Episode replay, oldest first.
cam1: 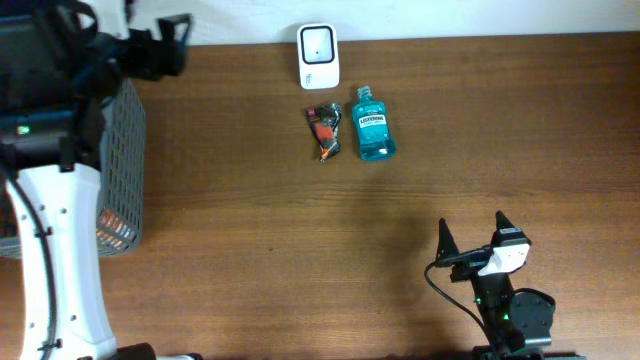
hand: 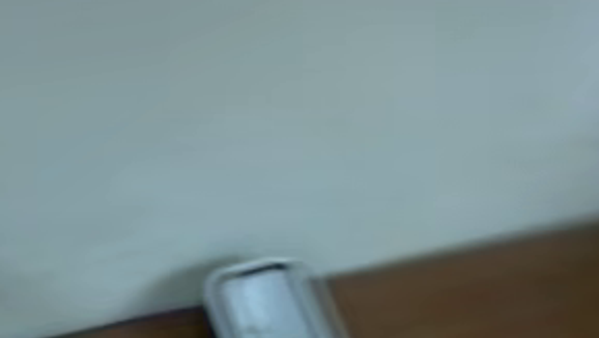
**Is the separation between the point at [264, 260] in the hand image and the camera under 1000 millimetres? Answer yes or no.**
yes

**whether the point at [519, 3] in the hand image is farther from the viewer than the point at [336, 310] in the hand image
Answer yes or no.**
no

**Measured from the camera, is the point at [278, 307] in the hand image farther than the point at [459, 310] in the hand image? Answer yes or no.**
no

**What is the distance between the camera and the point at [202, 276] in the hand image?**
614 millimetres

